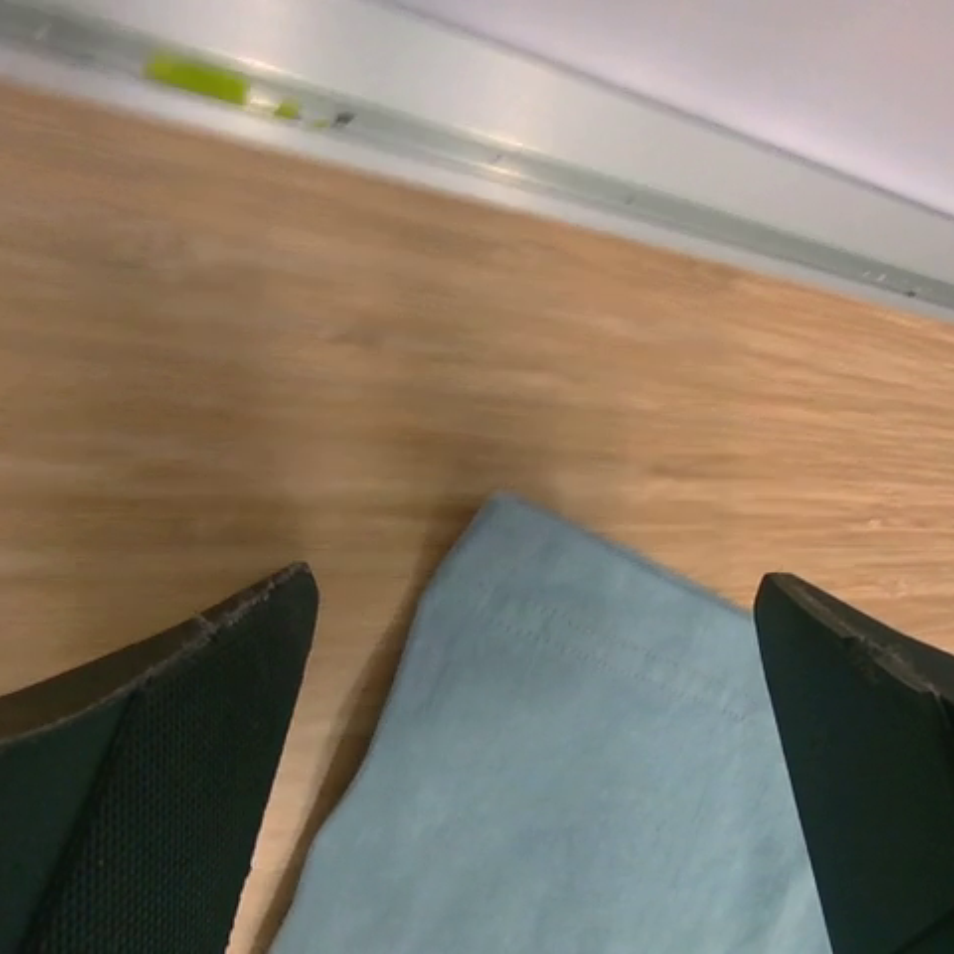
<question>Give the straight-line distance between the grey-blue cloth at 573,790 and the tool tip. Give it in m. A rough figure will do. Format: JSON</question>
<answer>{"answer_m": 0.07}</answer>
